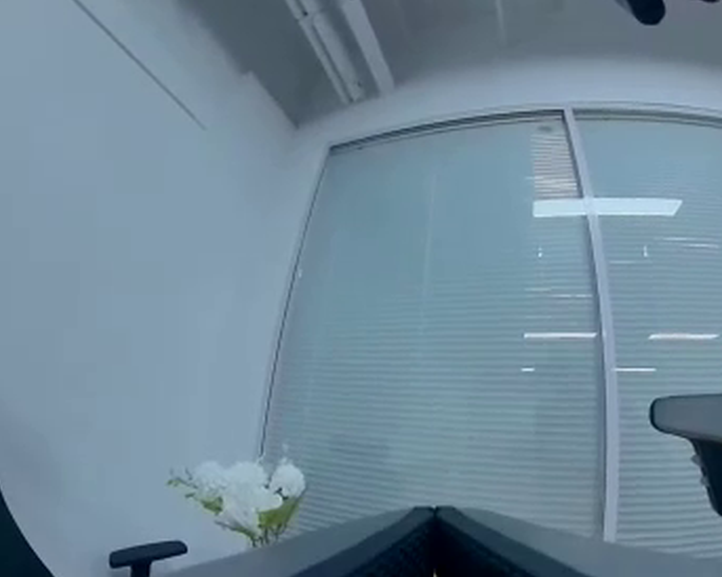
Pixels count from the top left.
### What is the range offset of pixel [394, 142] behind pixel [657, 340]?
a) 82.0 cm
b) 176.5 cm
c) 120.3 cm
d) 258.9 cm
a

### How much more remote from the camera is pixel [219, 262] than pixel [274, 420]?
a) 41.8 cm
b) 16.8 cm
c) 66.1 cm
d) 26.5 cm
d

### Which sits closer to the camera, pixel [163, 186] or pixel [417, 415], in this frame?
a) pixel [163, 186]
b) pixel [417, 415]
b

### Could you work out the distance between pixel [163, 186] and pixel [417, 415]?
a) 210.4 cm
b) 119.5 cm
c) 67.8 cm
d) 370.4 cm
b

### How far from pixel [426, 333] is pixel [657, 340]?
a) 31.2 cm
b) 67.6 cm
b

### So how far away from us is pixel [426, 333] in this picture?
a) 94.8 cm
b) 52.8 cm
a

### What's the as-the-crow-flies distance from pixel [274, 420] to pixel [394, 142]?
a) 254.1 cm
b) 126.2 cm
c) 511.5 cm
b

